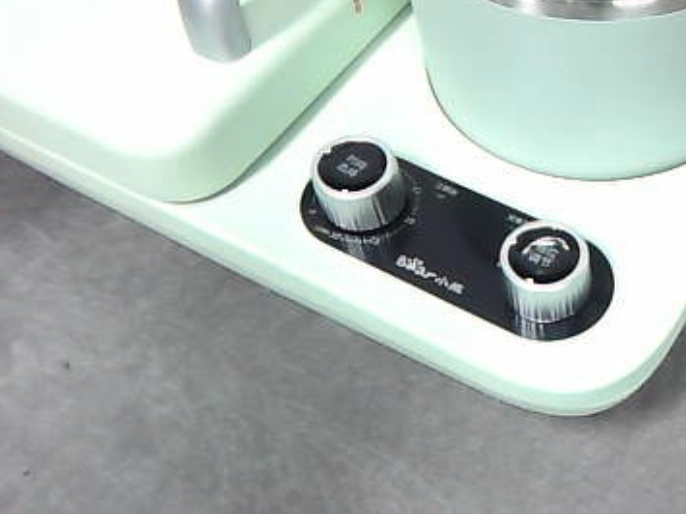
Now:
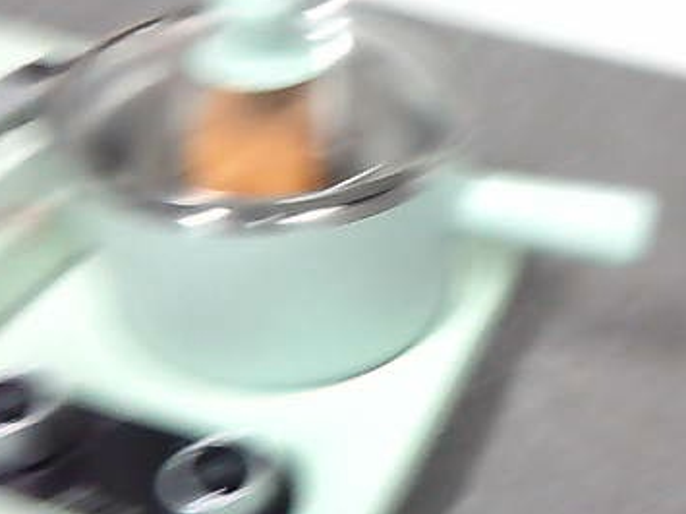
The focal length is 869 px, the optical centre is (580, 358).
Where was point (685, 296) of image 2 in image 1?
out of view
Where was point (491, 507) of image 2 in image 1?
out of view
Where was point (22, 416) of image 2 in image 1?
[366, 185]
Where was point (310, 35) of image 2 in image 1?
out of view
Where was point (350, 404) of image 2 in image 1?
[657, 200]
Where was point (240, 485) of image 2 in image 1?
[557, 275]
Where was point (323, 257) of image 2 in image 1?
[654, 42]
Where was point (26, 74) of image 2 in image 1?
out of view
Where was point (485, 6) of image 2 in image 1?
out of view
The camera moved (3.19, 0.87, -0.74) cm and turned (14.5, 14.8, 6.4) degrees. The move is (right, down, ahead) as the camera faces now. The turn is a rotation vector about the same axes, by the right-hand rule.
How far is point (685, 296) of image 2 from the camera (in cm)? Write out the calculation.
In image 1: out of view, so can't triangulate
Estimated depth: about 52.5 cm
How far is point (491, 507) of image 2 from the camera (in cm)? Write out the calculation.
In image 1: out of view, so can't triangulate
Estimated depth: about 39.8 cm
